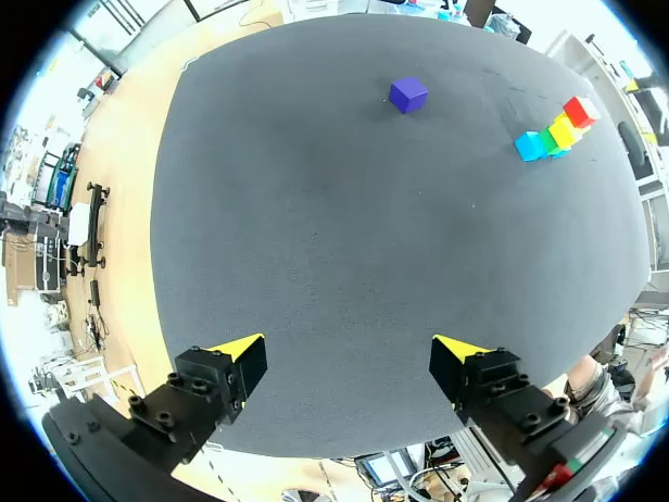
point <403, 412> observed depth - 19.6 cm
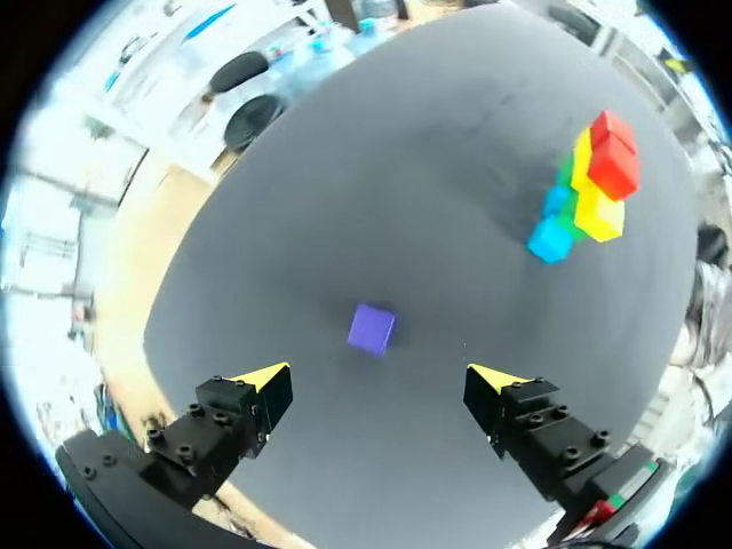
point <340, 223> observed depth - 22.2 cm
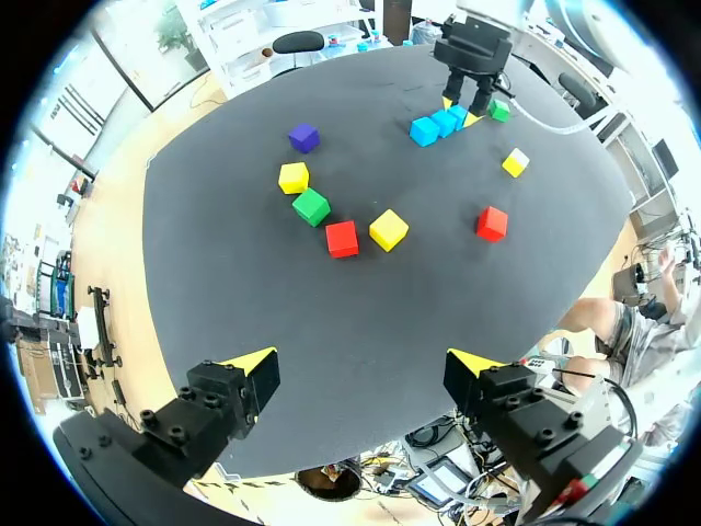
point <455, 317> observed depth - 24.6 cm
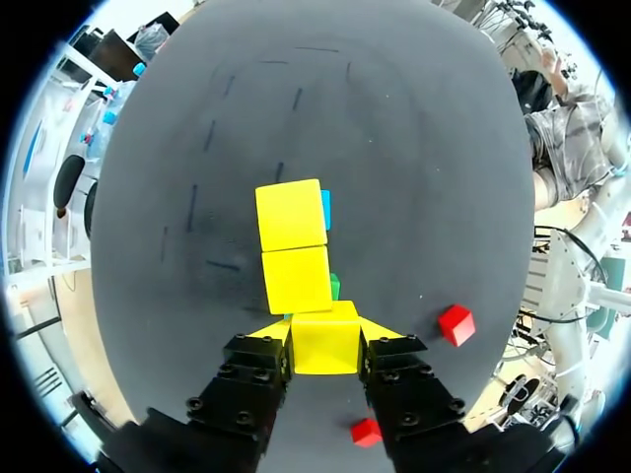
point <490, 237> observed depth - 19.6 cm
